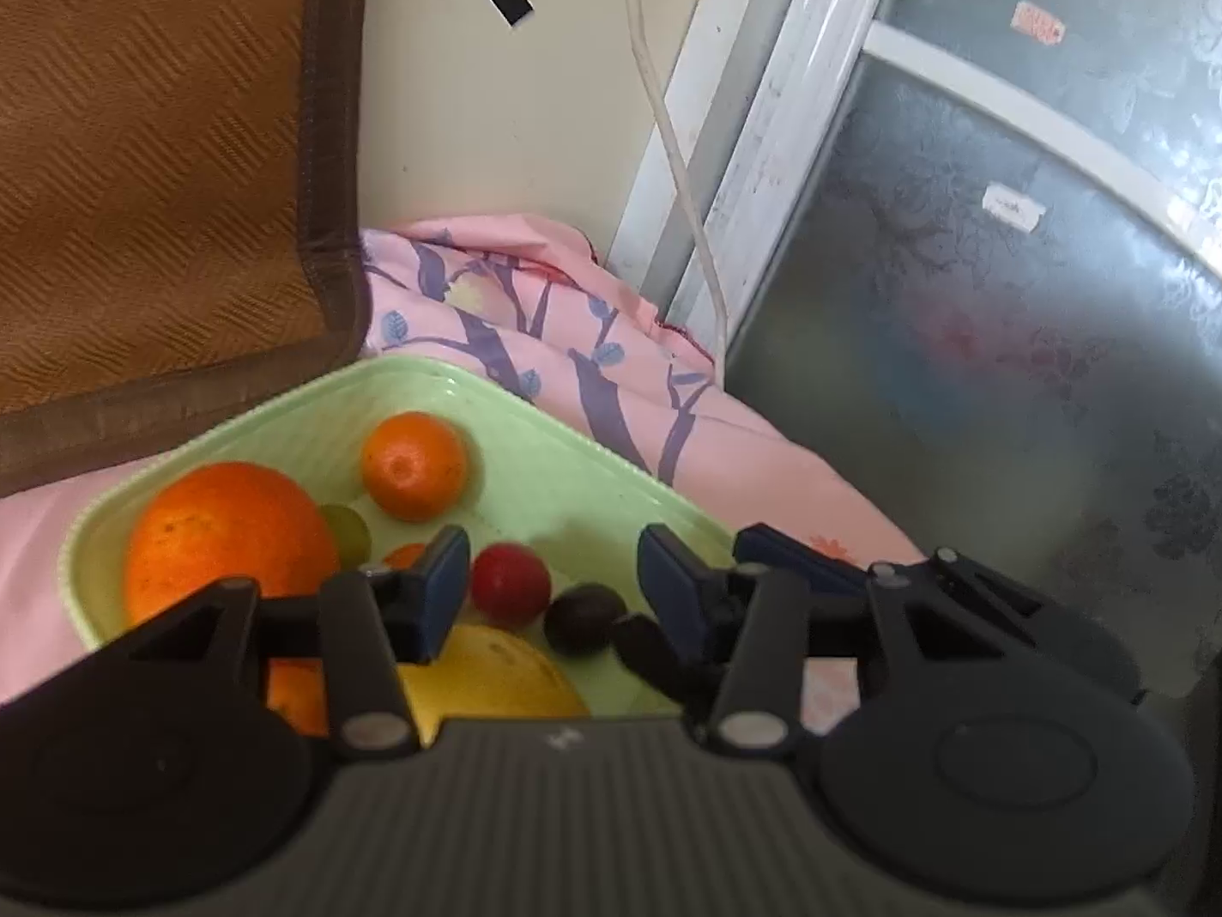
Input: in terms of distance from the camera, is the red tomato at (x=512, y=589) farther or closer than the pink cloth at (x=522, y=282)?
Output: Closer.
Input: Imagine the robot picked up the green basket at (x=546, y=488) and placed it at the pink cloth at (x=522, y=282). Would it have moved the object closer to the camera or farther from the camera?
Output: Farther.
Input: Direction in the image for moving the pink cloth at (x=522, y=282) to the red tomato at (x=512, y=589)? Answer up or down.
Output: Down.
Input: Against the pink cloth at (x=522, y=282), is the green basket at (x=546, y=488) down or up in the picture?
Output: Down.
